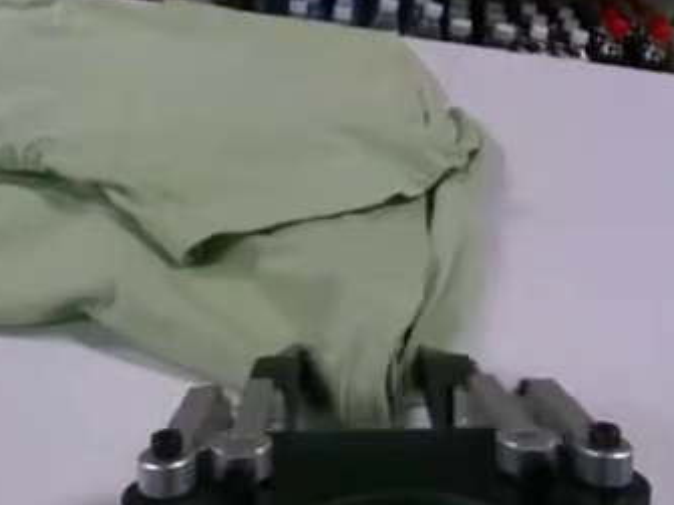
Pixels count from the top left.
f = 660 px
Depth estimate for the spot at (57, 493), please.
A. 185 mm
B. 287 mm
A. 185 mm
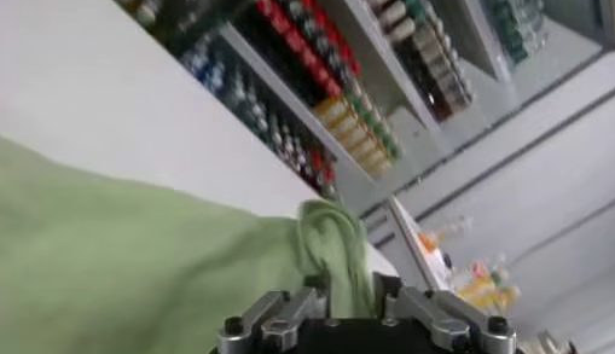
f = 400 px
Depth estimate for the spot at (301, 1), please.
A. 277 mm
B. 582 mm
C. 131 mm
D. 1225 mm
D. 1225 mm
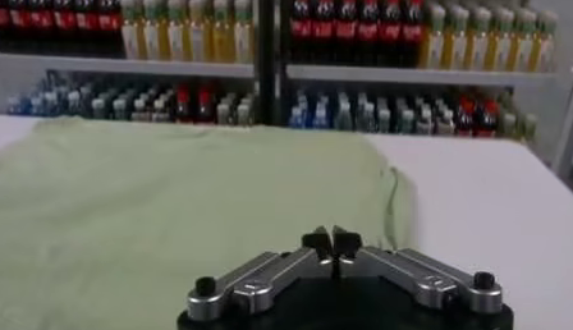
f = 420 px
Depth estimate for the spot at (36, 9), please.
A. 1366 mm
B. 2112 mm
A. 1366 mm
